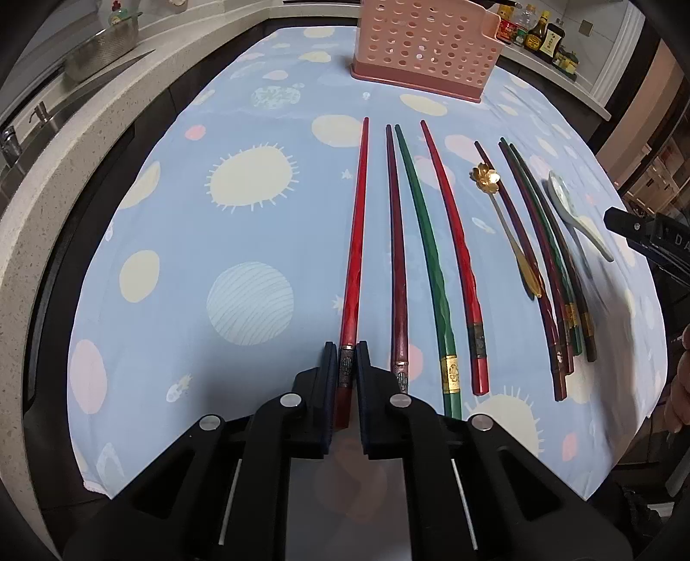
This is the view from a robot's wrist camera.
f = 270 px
* **the gold flower spoon at (485, 177) depth from viewpoint:** 18.9 cm
* **the green chopstick at (433, 260) distance from lens:** 15.1 cm
* **the maroon chopstick at (396, 241) vs point (398, 123) closest:** The maroon chopstick at (396, 241)
* **the red chopstick at (356, 233) distance from viewpoint:** 15.6 cm
* **camera depth of point (548, 277):** 15.9 cm
* **the gold flower spoon at (485, 177) to the red chopstick at (356, 233) straight line:** 13.0 cm
